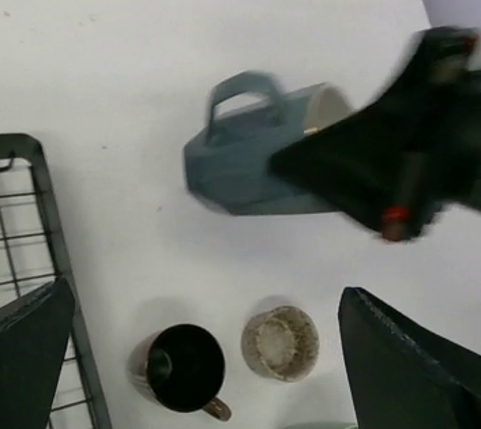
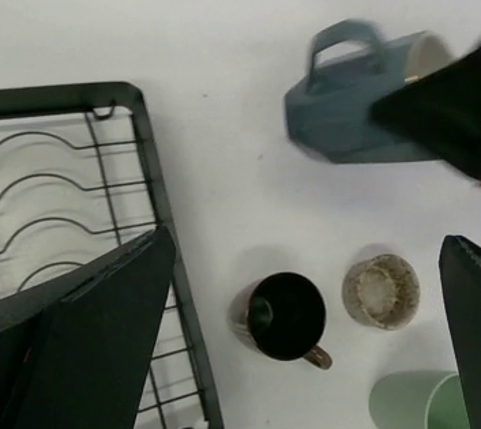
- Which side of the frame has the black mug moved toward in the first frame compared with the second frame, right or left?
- Left
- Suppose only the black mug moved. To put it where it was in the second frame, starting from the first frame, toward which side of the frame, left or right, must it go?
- Right
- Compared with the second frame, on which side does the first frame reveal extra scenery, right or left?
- Right
